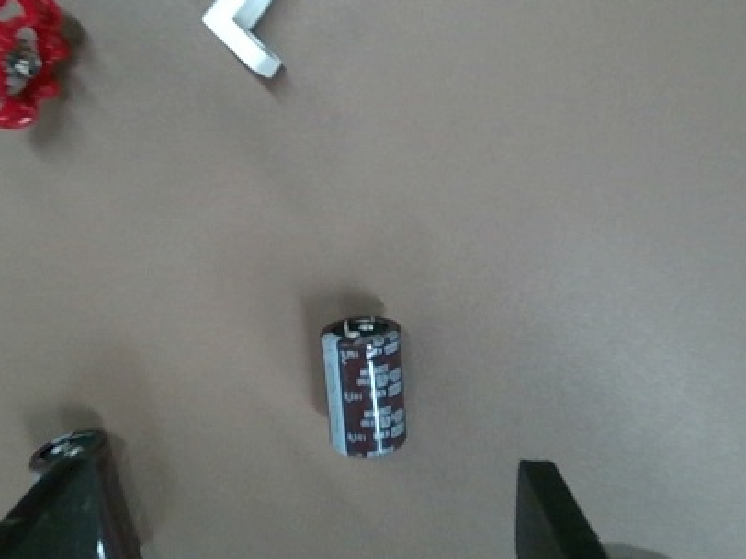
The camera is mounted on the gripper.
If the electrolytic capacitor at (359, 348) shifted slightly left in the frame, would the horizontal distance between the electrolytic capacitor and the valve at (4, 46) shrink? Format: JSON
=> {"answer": "yes"}
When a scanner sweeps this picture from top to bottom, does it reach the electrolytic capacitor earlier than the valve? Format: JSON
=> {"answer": "no"}
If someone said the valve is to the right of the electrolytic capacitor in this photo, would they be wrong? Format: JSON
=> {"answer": "yes"}
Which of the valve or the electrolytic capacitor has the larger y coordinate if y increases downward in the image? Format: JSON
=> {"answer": "the electrolytic capacitor"}
